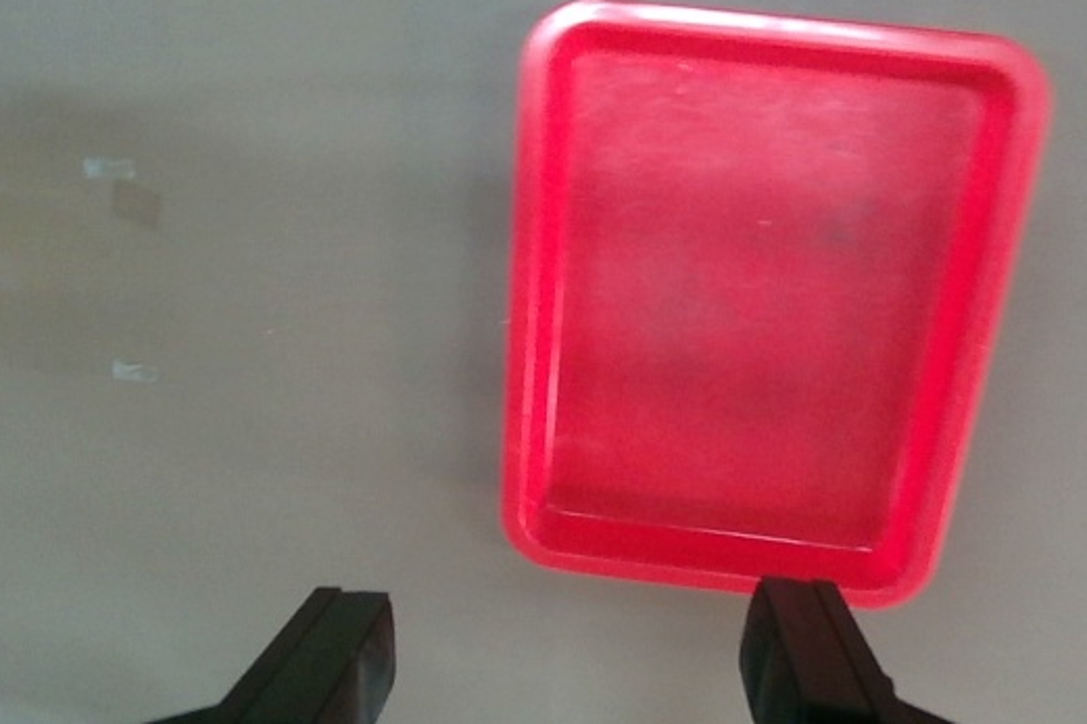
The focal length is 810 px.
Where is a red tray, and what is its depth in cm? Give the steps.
Location: (773, 205)
Edge pixels: (739, 588), (791, 19)
Apparent size = sqrt((791 - 739)^2 + (588 - 19)^2) = 571 px
Physical size ≈ 33.1 cm
Distance = focal length * physical size / apparent size = 810 * 33.1 / 571 = 47.0 cm
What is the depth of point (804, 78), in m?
0.429
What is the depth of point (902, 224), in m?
0.448
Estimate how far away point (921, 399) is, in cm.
47.5
